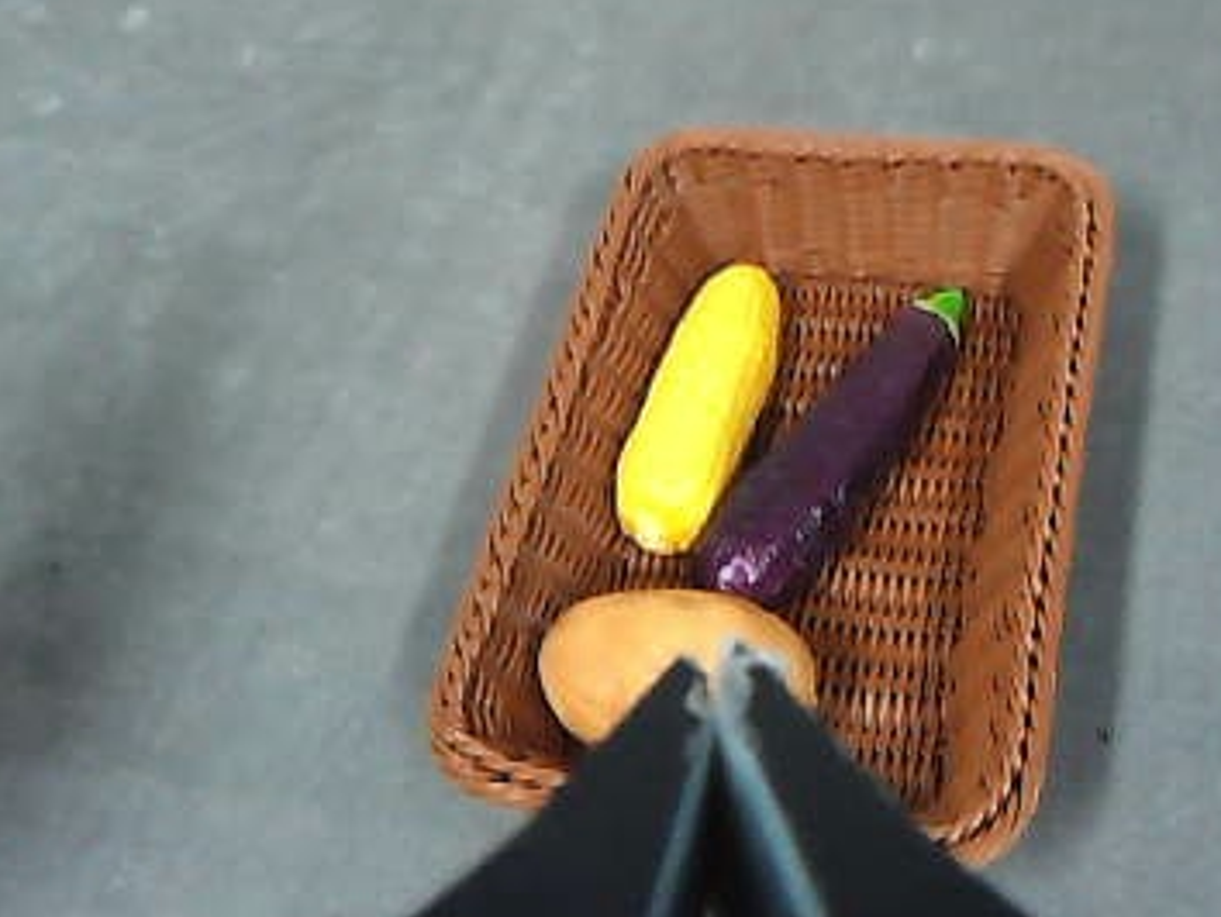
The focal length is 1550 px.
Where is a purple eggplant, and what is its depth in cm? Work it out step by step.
Position in the image: (829, 453)
Edges: (794, 429), (875, 488)
Apparent size = √((875 - 794)² + (488 - 429)²) = 100 px
Physical size ≈ 3.5 cm
Depth = focal length · physical size / apparent size = 1550 · 3.5 / 100 = 54.2 cm
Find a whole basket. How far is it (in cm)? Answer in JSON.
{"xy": [1033, 432], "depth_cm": 53.3}
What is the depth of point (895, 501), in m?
0.573
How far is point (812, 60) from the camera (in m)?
0.733
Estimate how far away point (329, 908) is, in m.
0.521
